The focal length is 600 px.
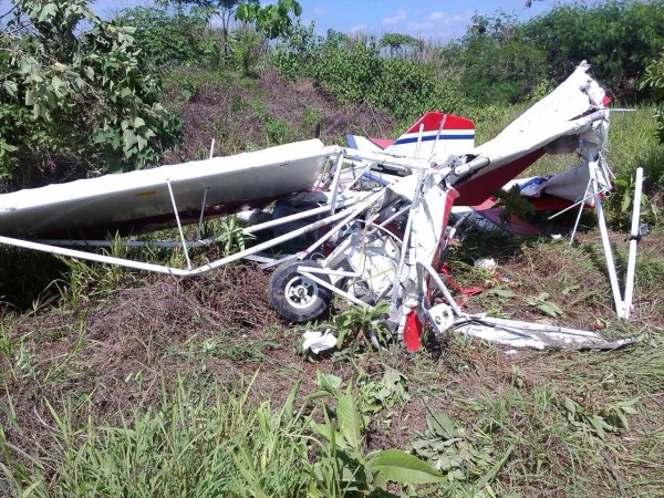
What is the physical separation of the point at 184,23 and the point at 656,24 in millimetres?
10051

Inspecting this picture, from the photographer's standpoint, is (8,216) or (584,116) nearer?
(8,216)

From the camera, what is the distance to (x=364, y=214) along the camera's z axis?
15.4 ft

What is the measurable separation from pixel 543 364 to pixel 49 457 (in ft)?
9.35

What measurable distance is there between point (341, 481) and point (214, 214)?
306 centimetres

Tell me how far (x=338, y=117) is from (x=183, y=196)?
24.0 feet

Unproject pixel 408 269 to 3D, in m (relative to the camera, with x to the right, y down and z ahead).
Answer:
(0.50, 0.13, 3.87)

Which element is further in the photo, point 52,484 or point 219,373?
point 219,373

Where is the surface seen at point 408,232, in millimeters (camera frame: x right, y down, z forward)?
(506, -106, 3947)

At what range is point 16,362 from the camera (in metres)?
3.50

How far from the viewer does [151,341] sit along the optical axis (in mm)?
3777

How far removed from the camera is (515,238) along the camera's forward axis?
19.2 feet

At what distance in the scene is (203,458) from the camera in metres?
2.61

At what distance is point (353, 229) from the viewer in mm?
4629

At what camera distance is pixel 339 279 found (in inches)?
172

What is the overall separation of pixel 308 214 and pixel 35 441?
2.38 meters

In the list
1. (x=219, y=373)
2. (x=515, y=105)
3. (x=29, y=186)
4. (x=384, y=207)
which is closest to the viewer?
(x=219, y=373)

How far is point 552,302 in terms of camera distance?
4750 millimetres

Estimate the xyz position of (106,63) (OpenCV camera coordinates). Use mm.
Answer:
(-1886, -1552, 5027)

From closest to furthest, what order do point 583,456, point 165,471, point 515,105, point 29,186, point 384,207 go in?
point 165,471 < point 583,456 < point 384,207 < point 29,186 < point 515,105

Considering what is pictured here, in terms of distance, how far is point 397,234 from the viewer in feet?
15.3

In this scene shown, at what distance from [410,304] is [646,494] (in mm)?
1591

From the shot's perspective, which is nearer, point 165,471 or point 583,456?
point 165,471
